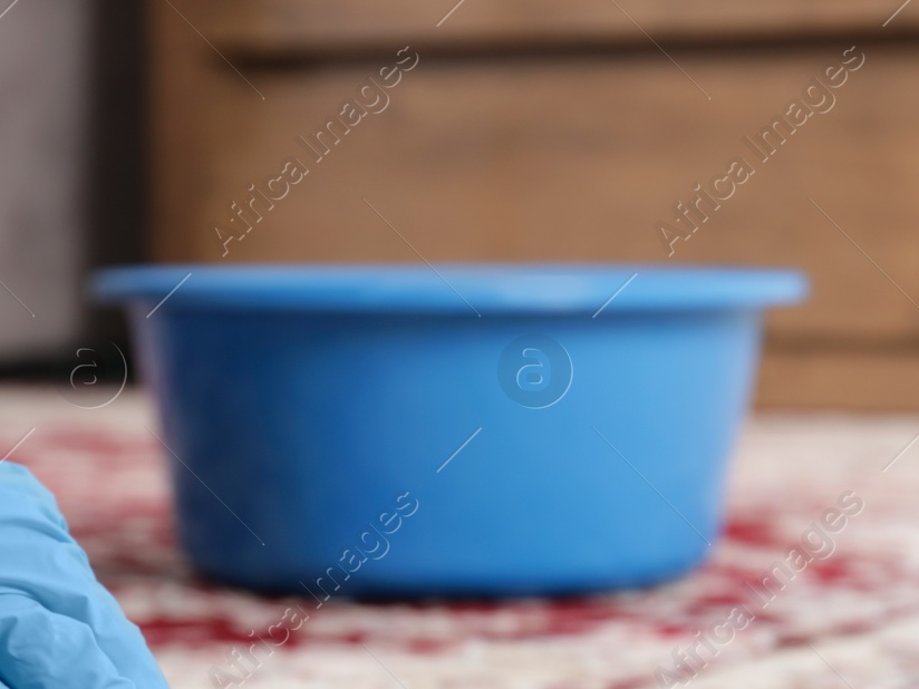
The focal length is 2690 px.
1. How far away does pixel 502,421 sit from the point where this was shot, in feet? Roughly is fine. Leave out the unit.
4
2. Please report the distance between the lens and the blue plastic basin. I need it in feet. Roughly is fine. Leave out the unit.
4
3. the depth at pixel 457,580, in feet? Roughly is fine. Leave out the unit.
4
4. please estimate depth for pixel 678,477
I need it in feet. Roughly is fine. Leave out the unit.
4
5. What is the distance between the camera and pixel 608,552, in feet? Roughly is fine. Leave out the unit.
4
